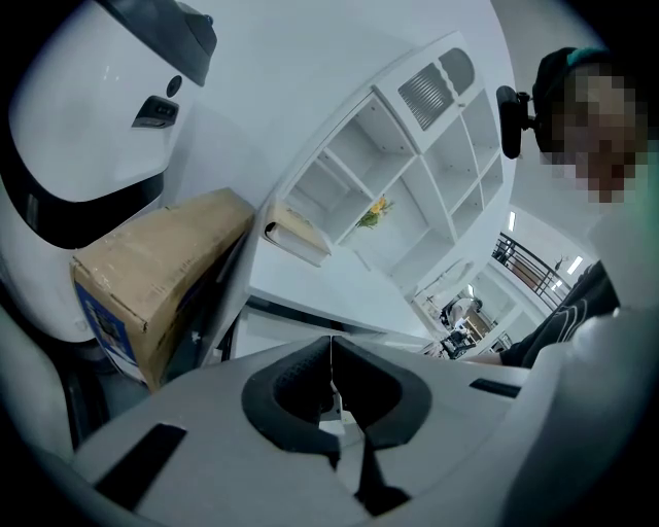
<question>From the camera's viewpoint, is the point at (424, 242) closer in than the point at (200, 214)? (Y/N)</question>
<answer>N</answer>
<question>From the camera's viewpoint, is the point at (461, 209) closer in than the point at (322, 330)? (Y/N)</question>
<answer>N</answer>
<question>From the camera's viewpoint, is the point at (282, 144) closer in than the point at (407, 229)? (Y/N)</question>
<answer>Y</answer>
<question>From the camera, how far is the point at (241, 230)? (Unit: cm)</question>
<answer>50.0</answer>
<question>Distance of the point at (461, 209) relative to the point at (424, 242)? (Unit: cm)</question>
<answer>37.6</answer>
